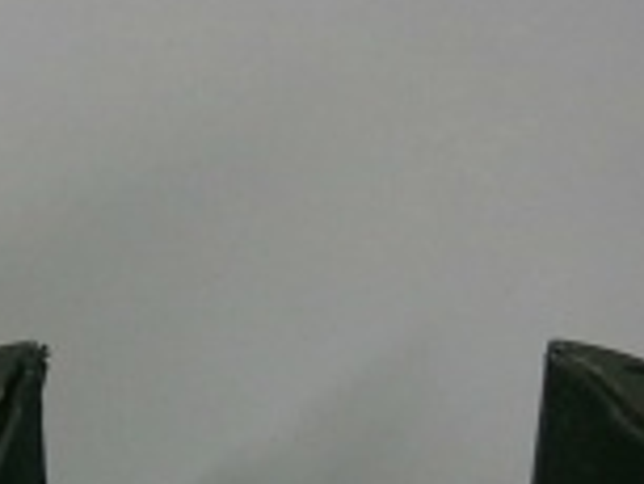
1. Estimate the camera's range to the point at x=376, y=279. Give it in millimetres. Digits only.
169
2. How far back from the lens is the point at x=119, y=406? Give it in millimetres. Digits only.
147
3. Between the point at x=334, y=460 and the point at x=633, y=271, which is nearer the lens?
point at x=334, y=460
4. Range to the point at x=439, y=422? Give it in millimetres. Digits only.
154
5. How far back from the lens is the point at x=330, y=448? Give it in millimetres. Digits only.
148
